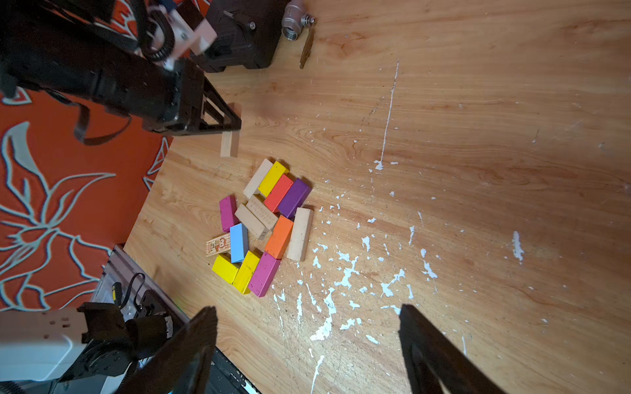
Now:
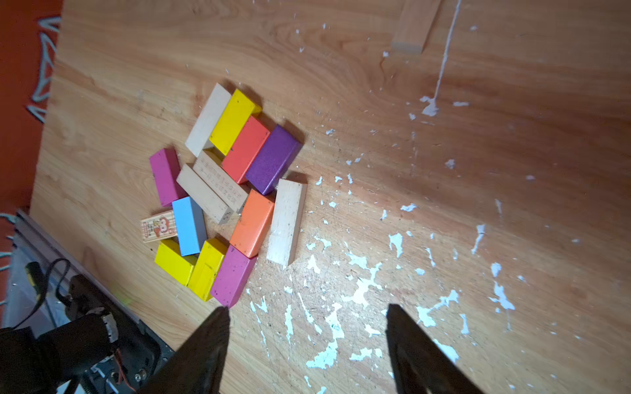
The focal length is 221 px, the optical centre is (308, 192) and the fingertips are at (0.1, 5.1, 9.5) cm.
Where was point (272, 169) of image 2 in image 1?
[293, 202]
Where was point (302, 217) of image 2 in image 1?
[310, 232]
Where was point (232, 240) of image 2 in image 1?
[266, 248]
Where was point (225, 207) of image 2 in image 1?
[263, 228]
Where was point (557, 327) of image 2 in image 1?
[462, 286]
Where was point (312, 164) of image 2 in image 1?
[316, 200]
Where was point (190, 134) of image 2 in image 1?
[246, 187]
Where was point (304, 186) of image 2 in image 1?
[311, 211]
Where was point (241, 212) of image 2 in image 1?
[273, 230]
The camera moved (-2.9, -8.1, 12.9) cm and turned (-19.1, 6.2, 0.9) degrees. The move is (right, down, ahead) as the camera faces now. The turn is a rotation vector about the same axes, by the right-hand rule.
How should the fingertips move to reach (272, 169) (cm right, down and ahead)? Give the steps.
Match in image 1: (293, 202)
Lens distortion: small
With the camera's turn undone = (293, 202) rotated by (19.1, -6.2, -0.9) degrees = (267, 126)
Shift in y = 126 - 169 = -43 px
Pixels from centre = 126 - 192 = -66 px
Depth = (focal length × move down - pixels from centre × move ahead) / shift = (221 × (-8.1) - (-66) × 12.9) / (-43) = (-1790.1 - (-851.4)) / (-43) = -938.7 / (-43) = 21.8 cm
Right of the camera ≈ -3.6 cm
Down from the camera ≈ -2.1 cm
Offset = (right, down, depth) - fingertips = (-3.6, -2.1, 21.8) - (0.1, 5.1, 9.5) = (-3.7, -7.2, 12.3) cm
Is that point where the fingertips would close? no
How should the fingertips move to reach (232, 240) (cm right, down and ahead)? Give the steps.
Match in image 1: (266, 248)
Lens distortion: small
With the camera's turn undone = (266, 248) rotated by (19.1, -6.2, -0.9) degrees = (242, 174)
Shift in y = 174 - 240 = -66 px
Pixels from centre = 174 - 192 = -18 px
Depth = (focal length × move down - pixels from centre × move ahead) / shift = (221 × (-8.1) - (-18) × 12.9) / (-66) = (-1790.1 - (-232.2)) / (-66) = -1557.9 / (-66) = 23.6 cm
Right of the camera ≈ -8.1 cm
Down from the camera ≈ 4.8 cm
Offset = (right, down, depth) - fingertips = (-8.1, 4.8, 23.6) - (0.1, 5.1, 9.5) = (-8.2, -0.3, 14.1) cm
Is that point where the fingertips would close? no
